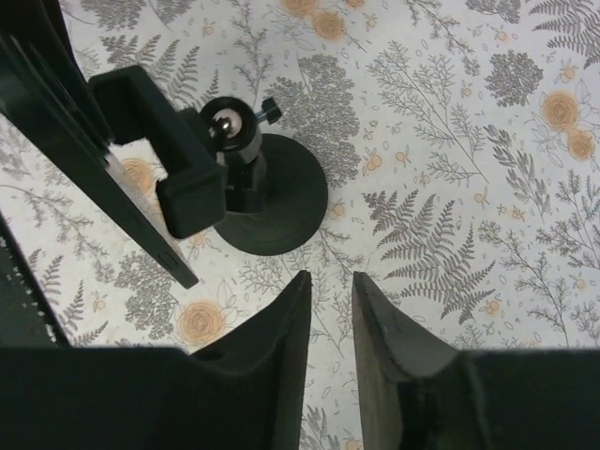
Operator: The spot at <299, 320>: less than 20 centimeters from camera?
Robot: yes
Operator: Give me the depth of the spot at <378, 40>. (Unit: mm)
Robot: 398 millimeters
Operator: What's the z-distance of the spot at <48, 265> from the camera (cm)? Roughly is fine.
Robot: 38 centimeters
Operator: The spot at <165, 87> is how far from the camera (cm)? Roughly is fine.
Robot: 39 centimeters
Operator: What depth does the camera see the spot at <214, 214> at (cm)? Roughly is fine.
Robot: 17 centimeters
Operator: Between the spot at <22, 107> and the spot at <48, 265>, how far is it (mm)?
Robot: 349 millimeters
